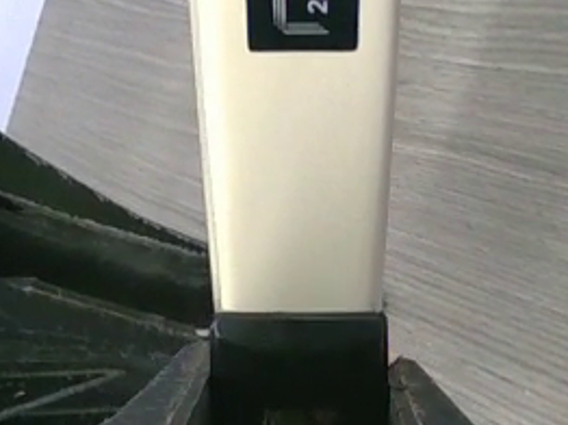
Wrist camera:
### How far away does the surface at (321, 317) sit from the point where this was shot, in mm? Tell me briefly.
Relative to the camera, the surface at (321, 317) sits at a depth of 120 mm.

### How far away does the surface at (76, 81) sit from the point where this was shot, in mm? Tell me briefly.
Relative to the camera, the surface at (76, 81) sits at a depth of 542 mm.

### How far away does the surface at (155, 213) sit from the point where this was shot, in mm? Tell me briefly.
Relative to the camera, the surface at (155, 213) sits at a depth of 450 mm.

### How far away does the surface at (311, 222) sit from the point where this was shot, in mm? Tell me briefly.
Relative to the camera, the surface at (311, 222) sits at a depth of 116 mm.

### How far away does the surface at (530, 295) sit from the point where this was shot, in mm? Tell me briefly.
Relative to the camera, the surface at (530, 295) sits at a depth of 282 mm.

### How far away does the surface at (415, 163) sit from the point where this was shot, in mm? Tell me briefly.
Relative to the camera, the surface at (415, 163) sits at a depth of 330 mm.

